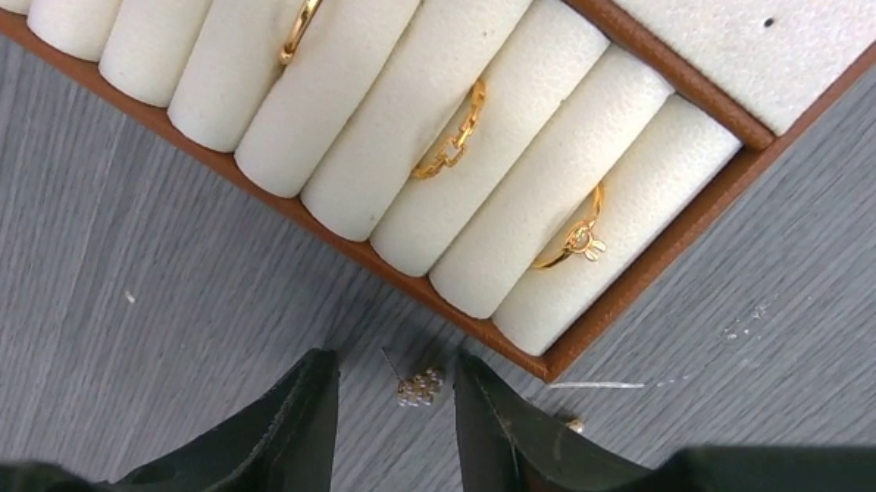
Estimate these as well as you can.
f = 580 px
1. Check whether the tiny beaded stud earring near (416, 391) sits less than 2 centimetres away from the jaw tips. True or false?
true
